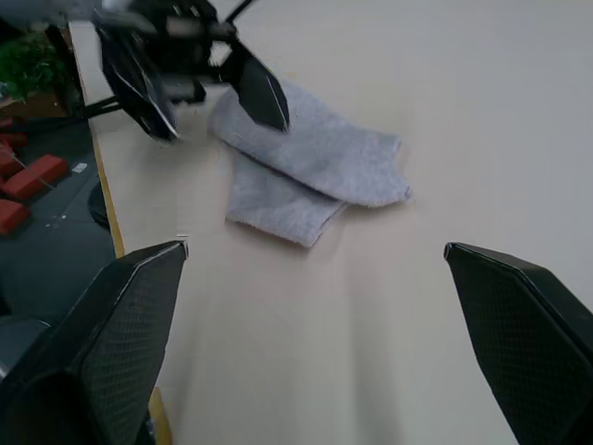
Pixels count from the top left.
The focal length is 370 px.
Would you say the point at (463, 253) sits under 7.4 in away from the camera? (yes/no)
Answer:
yes
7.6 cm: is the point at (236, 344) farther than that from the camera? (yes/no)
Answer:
yes
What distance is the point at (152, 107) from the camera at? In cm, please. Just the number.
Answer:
18.8
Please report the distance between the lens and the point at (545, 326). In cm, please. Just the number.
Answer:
6.3
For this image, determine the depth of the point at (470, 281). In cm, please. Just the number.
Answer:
9.1
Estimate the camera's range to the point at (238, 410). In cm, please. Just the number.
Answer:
15.2
